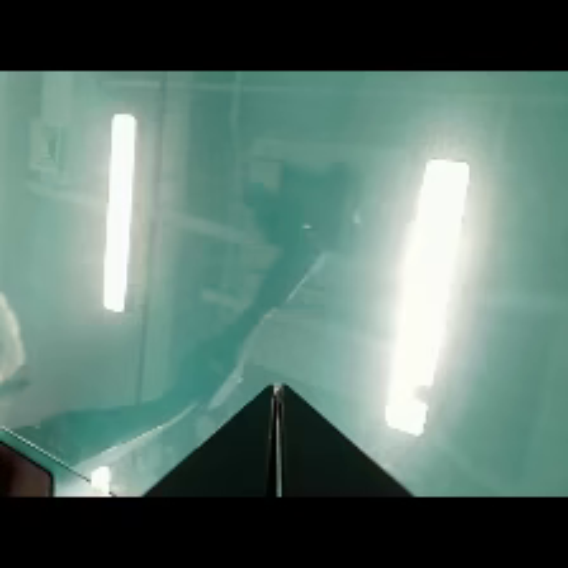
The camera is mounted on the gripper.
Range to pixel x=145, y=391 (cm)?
56.3 cm
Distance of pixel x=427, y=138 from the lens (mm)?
368 mm
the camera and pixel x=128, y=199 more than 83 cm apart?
no
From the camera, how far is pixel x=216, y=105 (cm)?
46.3 cm
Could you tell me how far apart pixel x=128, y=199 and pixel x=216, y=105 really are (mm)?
129 mm
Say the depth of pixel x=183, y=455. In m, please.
0.544 m
